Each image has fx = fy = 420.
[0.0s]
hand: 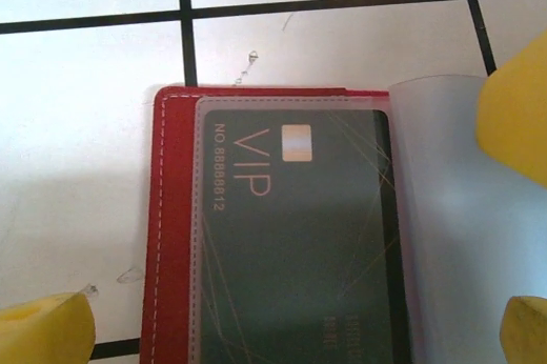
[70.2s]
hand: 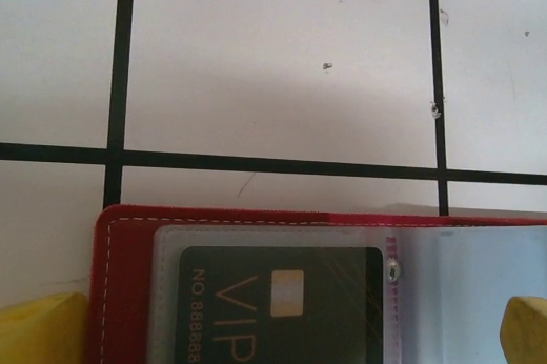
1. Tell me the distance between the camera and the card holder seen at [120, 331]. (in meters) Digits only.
0.091
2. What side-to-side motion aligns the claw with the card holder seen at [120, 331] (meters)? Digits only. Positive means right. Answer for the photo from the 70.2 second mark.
-0.039
